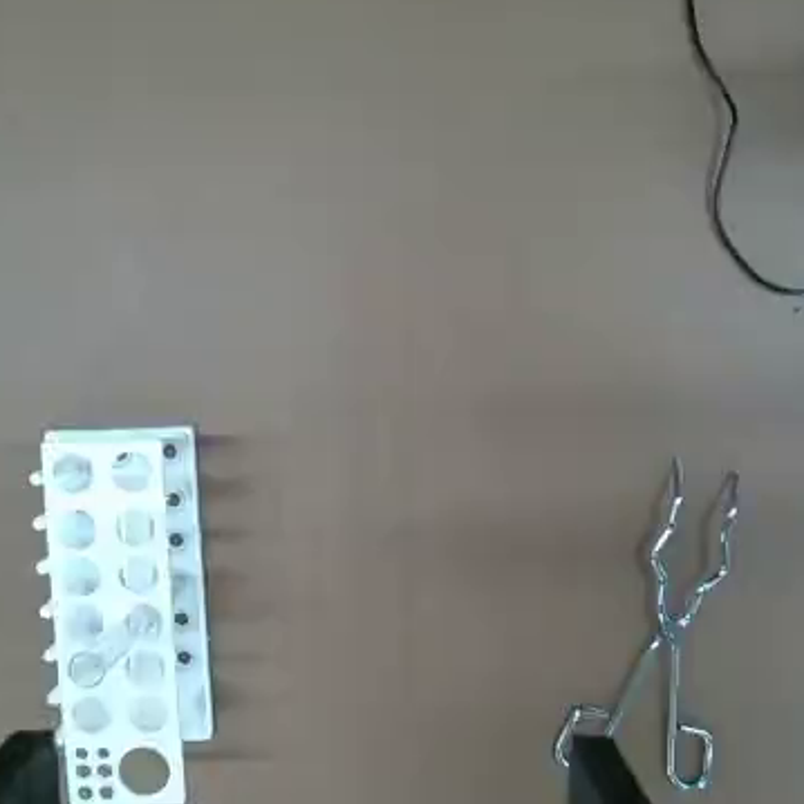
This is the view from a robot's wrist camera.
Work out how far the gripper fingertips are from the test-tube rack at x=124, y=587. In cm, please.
37.3
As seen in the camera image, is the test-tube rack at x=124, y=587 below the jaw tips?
no
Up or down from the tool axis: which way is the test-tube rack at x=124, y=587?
down
